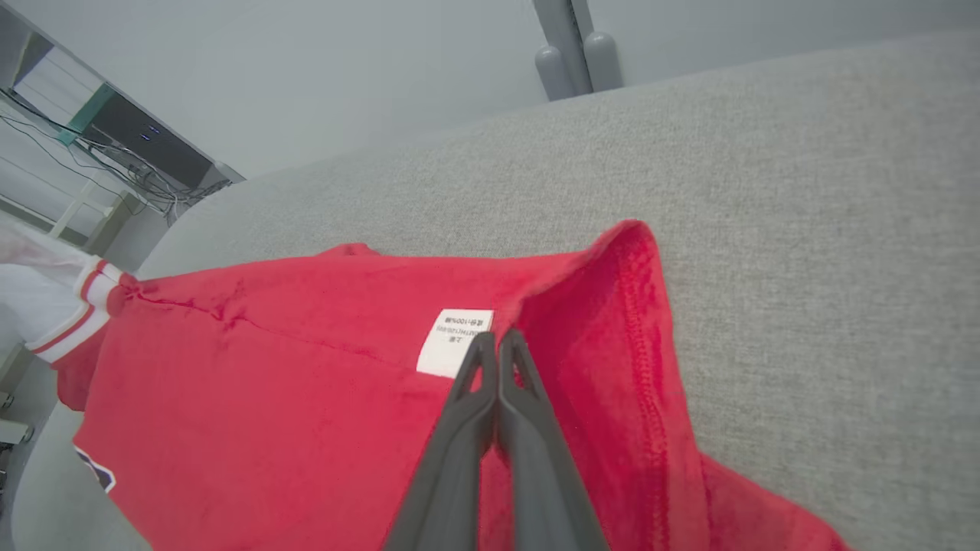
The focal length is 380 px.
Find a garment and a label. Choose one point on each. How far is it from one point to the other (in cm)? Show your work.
Garment: pixel (311, 349), depth ≈ 19.1 cm
Label: pixel (461, 324), depth ≈ 15.8 cm
Difference across the image ≈ 7.9 cm
Depth difference = 19.1 - 15.8 = 3.3 cm
Distance = √(difference across the image² + depth difference²) = √(7.9² + 3.3²) = 8.6 cm
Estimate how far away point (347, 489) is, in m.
0.148
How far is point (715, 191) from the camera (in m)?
0.159
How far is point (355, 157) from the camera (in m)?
0.348
